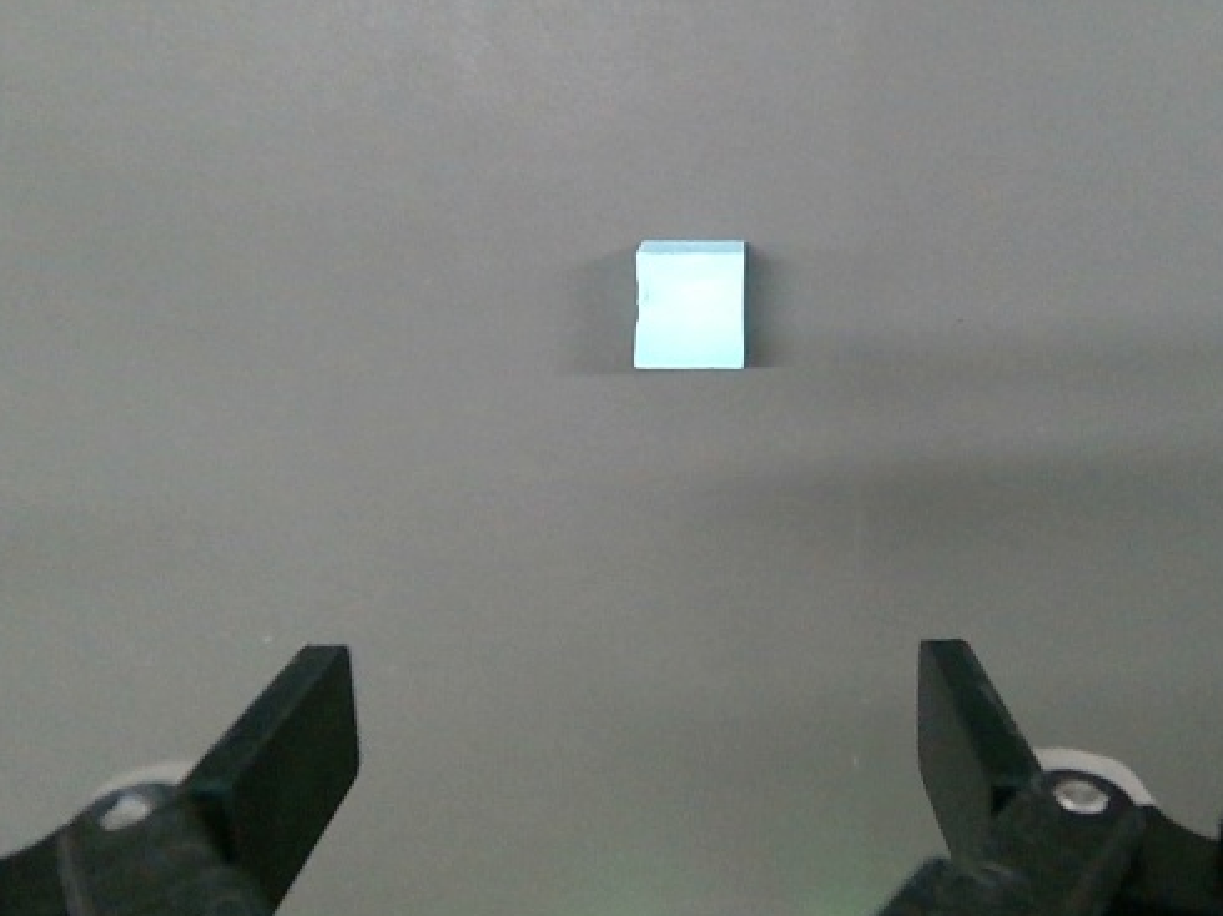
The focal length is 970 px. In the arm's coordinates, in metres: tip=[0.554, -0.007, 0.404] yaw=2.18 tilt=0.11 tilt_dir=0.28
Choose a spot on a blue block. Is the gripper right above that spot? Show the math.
Blue block: pixel (690, 280)
Spot straight below the gripper: (703, 336)
Error right in the picture: about -0.007 m
Error up in the picture: about 0.028 m
Picture right, in the arm's axes = (cos(yaw), sin(yaw)) = (cos(2.18), sin(2.18)) = (-0.572, 0.820)
Picture up, in the arm's axes = (-sin(yaw), cos(yaw)) = (-0.820, -0.572)
Move = error right * picture right + error up * picture up = -0.007 * (-0.572, 0.820) + 0.028 * (-0.820, -0.572) = (-0.019, -0.022) m
Goal = tip + move = (0.554, -0.007) + (-0.019, -0.022) = (0.535, -0.029) m
Distance to move = sqrt((-0.019)^2 + (-0.022)^2) = 0.029 m
Lined up (within 0.02 m)? 0.029 >= 0.02, so no
